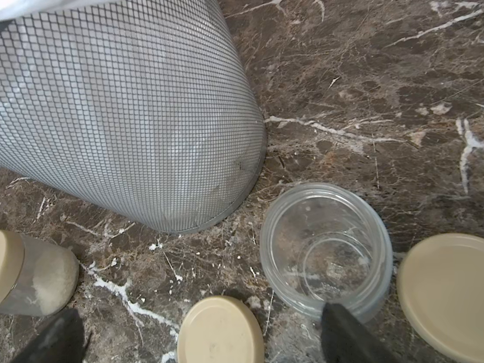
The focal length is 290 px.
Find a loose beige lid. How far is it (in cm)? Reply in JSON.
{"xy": [220, 349], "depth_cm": 26.7}
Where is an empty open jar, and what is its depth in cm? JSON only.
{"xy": [324, 252], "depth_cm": 27.7}
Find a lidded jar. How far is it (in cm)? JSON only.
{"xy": [16, 279], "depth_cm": 33.0}
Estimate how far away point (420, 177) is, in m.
0.269
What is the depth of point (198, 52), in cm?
22.2
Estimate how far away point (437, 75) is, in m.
0.303
